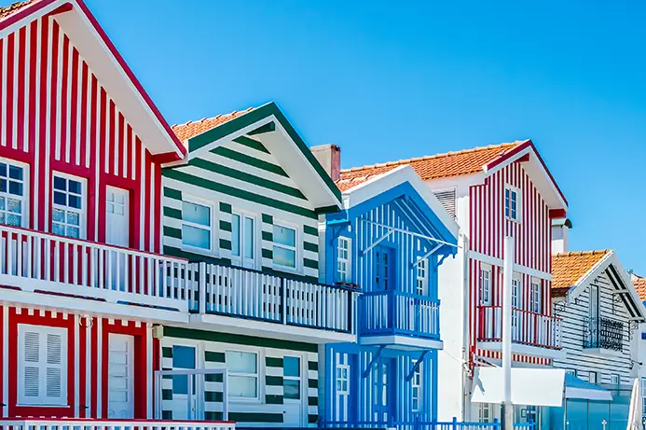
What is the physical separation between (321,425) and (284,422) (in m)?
1.29

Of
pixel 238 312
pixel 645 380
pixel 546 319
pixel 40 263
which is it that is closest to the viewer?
pixel 40 263

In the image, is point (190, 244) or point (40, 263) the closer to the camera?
point (40, 263)

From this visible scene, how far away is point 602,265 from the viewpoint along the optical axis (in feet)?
123

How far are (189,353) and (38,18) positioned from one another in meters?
6.18

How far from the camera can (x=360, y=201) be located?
25404 millimetres

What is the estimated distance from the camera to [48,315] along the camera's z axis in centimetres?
1870

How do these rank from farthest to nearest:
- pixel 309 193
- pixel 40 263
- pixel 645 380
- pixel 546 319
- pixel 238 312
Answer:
pixel 645 380 > pixel 546 319 > pixel 309 193 > pixel 238 312 > pixel 40 263

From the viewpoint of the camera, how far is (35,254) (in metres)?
17.3

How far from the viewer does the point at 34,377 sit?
18489mm

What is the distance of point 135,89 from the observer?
65.5ft

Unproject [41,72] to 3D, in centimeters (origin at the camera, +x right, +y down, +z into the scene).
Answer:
(-434, -220, 1930)

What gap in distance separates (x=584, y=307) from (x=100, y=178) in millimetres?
21448

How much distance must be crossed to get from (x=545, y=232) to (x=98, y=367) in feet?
59.9

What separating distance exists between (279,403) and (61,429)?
26.8 feet

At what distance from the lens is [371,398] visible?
2628 centimetres

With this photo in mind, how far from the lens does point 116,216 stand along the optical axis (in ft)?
66.8

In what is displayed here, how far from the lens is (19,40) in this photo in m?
19.0

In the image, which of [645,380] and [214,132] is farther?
[645,380]

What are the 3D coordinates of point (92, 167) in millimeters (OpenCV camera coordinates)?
(-3694, -759, 19962)

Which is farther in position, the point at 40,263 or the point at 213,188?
the point at 213,188

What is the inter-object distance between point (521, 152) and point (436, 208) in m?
5.20

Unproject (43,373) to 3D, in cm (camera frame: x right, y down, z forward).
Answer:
(-422, 239, 1863)
